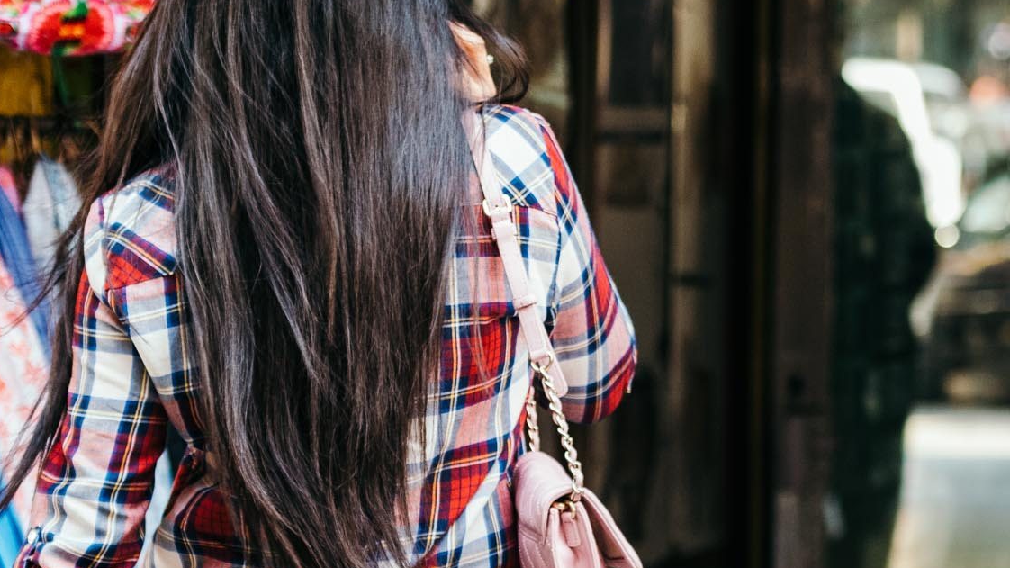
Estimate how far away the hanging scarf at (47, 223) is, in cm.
645.1
